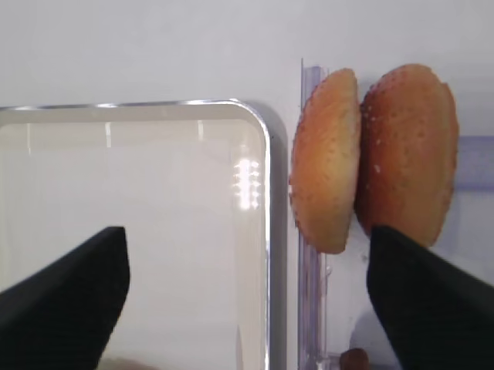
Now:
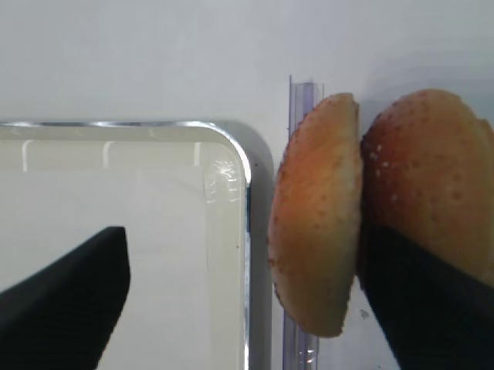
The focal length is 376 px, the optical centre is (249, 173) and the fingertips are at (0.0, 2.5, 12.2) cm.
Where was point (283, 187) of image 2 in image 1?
[302, 137]
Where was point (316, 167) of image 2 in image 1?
[327, 119]
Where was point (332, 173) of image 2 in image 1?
[339, 122]
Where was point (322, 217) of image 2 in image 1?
[332, 153]
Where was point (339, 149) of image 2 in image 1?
[344, 105]
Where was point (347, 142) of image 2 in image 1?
[350, 101]
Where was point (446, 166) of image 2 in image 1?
[415, 114]
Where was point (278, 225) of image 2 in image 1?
[299, 165]
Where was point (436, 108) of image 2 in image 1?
[411, 75]
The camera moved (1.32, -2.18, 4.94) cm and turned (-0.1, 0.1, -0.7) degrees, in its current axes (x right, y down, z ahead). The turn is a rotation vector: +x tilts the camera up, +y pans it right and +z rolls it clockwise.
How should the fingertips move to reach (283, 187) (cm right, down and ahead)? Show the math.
Same point in image 1: (302, 137)
Lens distortion: small
Without the rotation = (302, 137) rotated by (0.1, -0.1, 0.7) degrees = (302, 137)
Disparity in y = 137 - 187 = -50 px
Pixels from centre = 137 - 173 = -36 px
Depth = (focal length * move down - pixels from centre * move ahead) / disparity = (376 * (-2.18) - (-36) * 4.94) / (-50) = (-819.68 - (-177.84)) / (-50) = -641.84 / (-50) = 12.8 cm
Right of the camera = (x - centre x) * depth / focal length = (283 - 249) * 12.8 / 376 = 1.2 cm
Down from the camera = (y - centre y) * depth / focal length = (187 - 173) * 12.8 / 376 = 0.5 cm
From the fingertips = (right, down, depth) - fingertips = (1.2, 0.5, 12.8) - (0.0, 2.5, 12.2) = (1.2, -2.0, 0.6) cm
Would the fingertips close on that exact spot? maybe
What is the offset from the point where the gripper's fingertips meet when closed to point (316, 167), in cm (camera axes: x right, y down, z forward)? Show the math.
Same point in image 1: (327, 119)
Lens distortion: small
Without the rotation = (327, 119) rotated by (0.1, -0.1, 0.7) degrees = (327, 119)
Disparity in y = 119 - 167 = -48 px
Pixels from centre = 119 - 173 = -54 px
Depth = (focal length * move down - pixels from centre * move ahead) / disparity = (376 * (-2.18) - (-54) * 4.94) / (-48) = (-819.68 - (-266.76)) / (-48) = -552.92 / (-48) = 11.5 cm
Right of the camera = (x - centre x) * depth / focal length = (316 - 249) * 11.5 / 376 = 2.0 cm
Down from the camera = (y - centre y) * depth / focal length = (167 - 173) * 11.5 / 376 = -0.2 cm
From the fingertips = (right, down, depth) - fingertips = (2.0, -0.2, 11.5) - (0.0, 2.5, 12.2) = (2.0, -2.7, -0.7) cm
Would the fingertips close on that exact spot? no
